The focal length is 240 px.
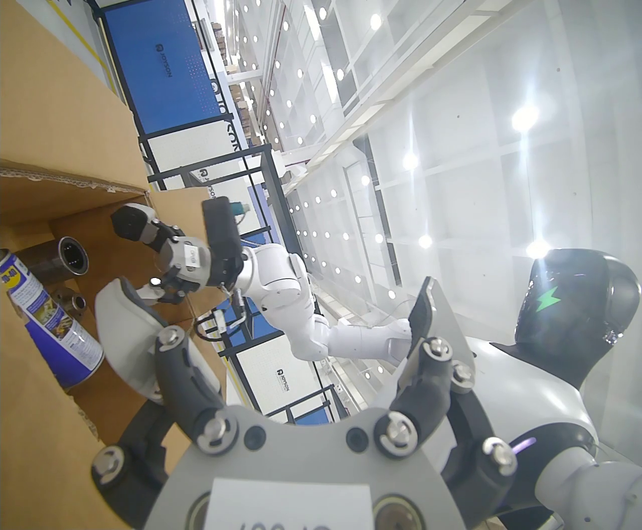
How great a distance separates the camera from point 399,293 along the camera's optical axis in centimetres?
607.3

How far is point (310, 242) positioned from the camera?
8.544m

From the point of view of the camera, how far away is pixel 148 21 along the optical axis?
2.294 m

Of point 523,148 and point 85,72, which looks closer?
point 85,72

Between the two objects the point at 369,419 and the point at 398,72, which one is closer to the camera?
the point at 369,419

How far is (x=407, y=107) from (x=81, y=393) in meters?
5.889

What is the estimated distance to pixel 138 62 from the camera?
2378mm

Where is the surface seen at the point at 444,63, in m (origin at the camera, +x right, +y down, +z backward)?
(2.326, -3.463, -3.796)

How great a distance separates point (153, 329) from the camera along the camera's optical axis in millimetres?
87

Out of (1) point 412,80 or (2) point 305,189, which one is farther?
(2) point 305,189

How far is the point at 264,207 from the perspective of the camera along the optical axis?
3.025 metres

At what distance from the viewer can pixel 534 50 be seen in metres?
2.695

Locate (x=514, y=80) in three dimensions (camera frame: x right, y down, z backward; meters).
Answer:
(2.900, -2.636, -3.036)

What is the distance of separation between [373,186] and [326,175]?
1.848 metres

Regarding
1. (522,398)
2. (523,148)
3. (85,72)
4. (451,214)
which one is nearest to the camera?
(85,72)

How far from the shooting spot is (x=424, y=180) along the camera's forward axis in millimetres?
4711

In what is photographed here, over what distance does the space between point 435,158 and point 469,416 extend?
538.9cm

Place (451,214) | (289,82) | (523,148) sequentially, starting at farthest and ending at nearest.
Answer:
(289,82), (451,214), (523,148)

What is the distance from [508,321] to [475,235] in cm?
161.8

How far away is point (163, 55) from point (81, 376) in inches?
137.53

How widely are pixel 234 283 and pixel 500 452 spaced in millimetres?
323

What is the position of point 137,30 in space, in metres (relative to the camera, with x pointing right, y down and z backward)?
(-1.810, -2.545, -2.294)

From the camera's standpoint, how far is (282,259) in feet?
1.339
